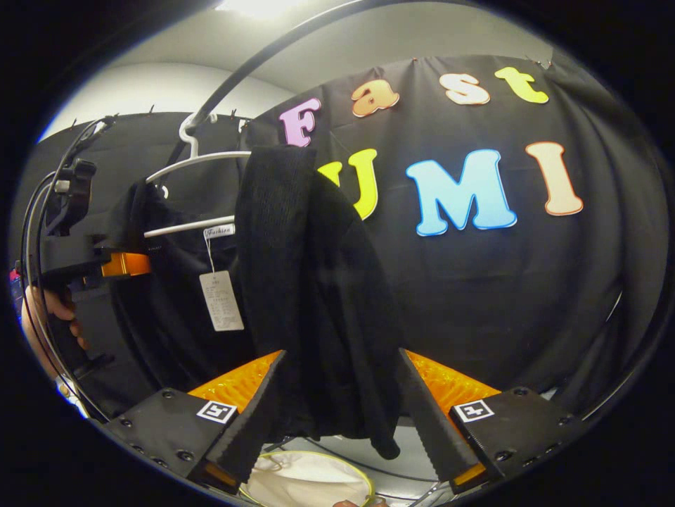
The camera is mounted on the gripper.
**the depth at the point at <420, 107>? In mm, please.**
657 mm.

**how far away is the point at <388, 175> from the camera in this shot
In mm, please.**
762 mm.

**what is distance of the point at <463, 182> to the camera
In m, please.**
0.625 m.

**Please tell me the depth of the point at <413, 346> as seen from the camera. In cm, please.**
75.1 cm.

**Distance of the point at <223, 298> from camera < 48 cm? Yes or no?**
Yes.

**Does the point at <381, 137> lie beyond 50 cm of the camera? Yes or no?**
Yes.

